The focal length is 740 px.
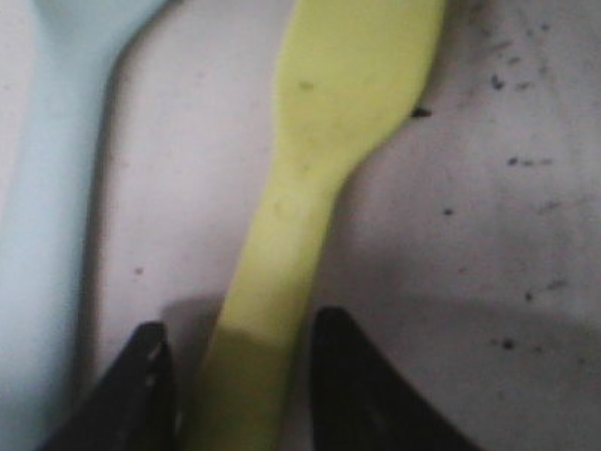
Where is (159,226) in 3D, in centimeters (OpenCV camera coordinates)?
(-2.4, 0.0, 12.2)

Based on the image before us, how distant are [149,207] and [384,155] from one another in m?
0.040

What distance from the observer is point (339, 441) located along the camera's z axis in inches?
3.83

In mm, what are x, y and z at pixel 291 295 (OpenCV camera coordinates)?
(-1, 11, 113)

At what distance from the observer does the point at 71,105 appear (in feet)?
0.391

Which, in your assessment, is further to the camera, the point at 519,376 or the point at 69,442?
the point at 519,376

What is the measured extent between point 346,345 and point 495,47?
5.5 centimetres

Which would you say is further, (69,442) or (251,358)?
(251,358)

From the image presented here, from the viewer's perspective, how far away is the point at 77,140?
4.73 inches

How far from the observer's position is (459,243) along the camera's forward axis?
0.124m

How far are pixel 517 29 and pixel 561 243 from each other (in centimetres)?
3.5

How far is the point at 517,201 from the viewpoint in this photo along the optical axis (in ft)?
0.403

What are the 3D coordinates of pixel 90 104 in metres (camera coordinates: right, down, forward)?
(-0.035, -0.020, 0.119)

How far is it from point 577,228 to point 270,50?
56 mm

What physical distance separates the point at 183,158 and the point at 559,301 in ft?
0.210

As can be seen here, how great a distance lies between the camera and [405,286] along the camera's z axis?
12.5cm

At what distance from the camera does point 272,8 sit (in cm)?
11.8

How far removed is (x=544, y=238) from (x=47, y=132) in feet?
0.271

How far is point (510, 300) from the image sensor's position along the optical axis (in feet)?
0.407

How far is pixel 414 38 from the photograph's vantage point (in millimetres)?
114

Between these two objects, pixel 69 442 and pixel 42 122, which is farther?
pixel 42 122
